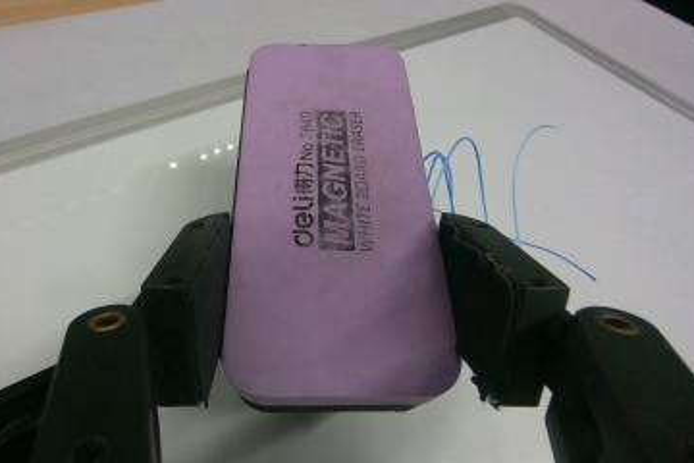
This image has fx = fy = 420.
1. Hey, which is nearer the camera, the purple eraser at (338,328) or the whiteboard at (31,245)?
the purple eraser
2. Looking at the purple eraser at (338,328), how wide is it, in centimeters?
approximately 4.5 centimeters
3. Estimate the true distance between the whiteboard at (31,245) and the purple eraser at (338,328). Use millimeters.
approximately 127 millimeters
